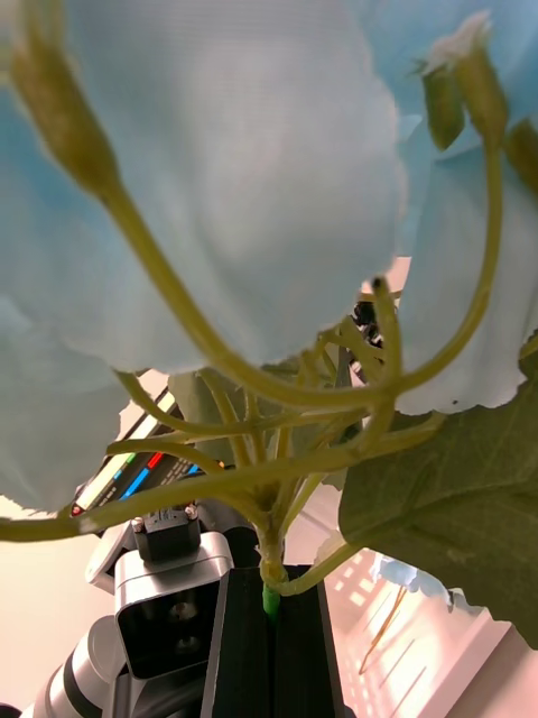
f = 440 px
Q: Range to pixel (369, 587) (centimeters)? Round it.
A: 66 centimeters.
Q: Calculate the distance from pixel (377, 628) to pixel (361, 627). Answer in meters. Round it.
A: Roughly 0.04 meters in a straight line.
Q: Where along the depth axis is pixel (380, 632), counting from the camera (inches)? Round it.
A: The depth is 24 inches.
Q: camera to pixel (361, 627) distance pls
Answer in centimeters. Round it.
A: Depth: 64 centimeters.
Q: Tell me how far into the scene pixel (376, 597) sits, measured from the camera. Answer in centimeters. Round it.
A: I'd say 66 centimeters.
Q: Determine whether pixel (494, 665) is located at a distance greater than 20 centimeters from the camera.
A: yes
